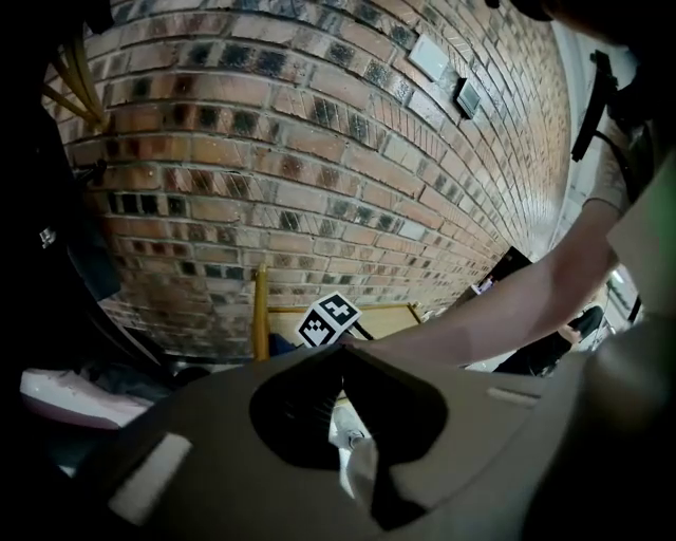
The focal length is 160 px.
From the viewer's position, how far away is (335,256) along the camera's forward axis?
47.5 cm

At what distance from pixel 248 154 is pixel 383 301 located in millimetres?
770

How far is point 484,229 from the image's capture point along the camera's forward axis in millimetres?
664

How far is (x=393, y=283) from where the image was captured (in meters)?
0.696

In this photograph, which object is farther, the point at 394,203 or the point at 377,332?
the point at 377,332

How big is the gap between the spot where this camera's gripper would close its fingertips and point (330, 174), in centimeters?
32.4

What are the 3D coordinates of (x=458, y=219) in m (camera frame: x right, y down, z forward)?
(0.459, -0.200, 0.537)

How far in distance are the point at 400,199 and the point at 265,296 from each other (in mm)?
423

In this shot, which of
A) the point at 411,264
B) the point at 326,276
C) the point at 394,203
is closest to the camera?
the point at 394,203

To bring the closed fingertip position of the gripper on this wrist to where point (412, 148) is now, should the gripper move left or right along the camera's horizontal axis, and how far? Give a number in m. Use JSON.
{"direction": "right", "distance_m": 0.157}

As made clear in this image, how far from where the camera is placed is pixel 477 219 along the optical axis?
1.908ft

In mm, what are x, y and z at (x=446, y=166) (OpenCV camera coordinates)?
(294, -294, 362)

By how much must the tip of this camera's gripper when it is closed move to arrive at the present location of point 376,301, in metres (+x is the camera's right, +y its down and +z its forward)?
(0.156, 0.102, 0.651)

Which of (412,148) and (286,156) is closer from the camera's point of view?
(286,156)

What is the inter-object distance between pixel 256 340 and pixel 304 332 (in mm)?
102

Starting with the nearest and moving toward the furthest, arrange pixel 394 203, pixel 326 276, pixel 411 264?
pixel 394 203 → pixel 326 276 → pixel 411 264

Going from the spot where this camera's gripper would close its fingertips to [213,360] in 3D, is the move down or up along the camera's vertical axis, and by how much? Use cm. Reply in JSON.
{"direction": "down", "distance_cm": 46.3}

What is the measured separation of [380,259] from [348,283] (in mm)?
148

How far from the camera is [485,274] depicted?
1.183 meters

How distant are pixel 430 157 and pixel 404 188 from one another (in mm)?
110

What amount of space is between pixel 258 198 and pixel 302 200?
3.72 inches

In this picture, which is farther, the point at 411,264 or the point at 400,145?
the point at 411,264

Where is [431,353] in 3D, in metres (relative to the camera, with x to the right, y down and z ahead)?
(0.120, 0.113, 0.186)

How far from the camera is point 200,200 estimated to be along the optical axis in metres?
0.248

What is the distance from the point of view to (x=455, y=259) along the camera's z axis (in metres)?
0.753

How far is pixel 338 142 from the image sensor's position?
266mm

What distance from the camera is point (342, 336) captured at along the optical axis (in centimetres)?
24.7
